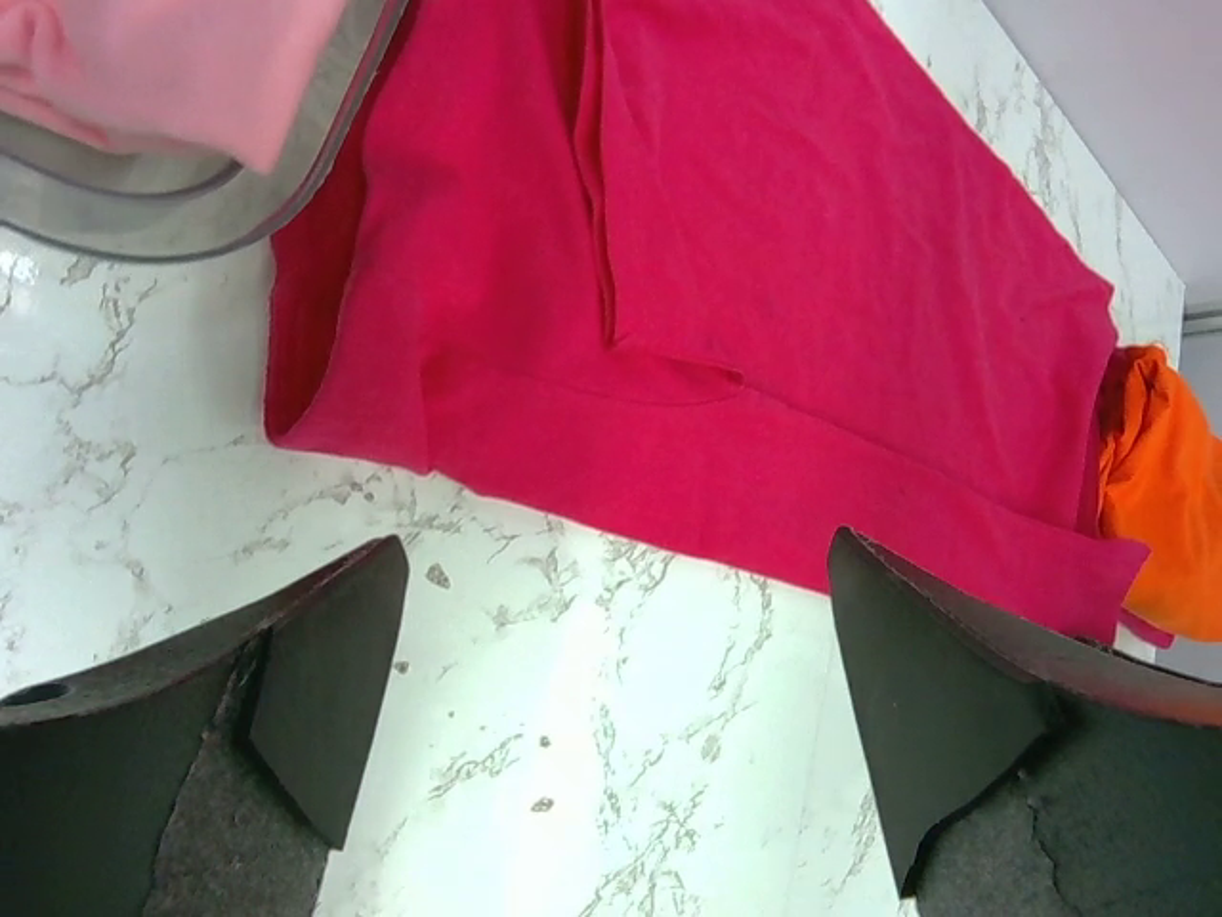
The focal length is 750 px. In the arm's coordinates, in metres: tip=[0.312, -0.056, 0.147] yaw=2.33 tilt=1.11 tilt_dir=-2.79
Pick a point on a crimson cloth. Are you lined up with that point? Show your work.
Crimson cloth: at (680, 276)
Spot straight below the gripper: (374, 544)
Gap right in the picture ~ 0.133 m
Gap up in the picture ~ 0.118 m
Picture right, in the arm's axes = (cos(yaw), sin(yaw)) = (cos(2.33), sin(2.33)) = (-0.688, 0.725)
Picture up, in the arm's axes = (-sin(yaw), cos(yaw)) = (-0.725, -0.688)
Move = gap right * picture right + gap up * picture up = 0.133 * (-0.688, 0.725) + 0.118 * (-0.725, -0.688) = (-0.177, 0.015) m
New position = tip + move = (0.312, -0.056) + (-0.177, 0.015) = (0.135, -0.041) m
Length of the move = sqrt((-0.177)**2 + 0.015**2) = 0.178 m
Lined up (within 0.02 m)? 0.178 >= 0.02, so no
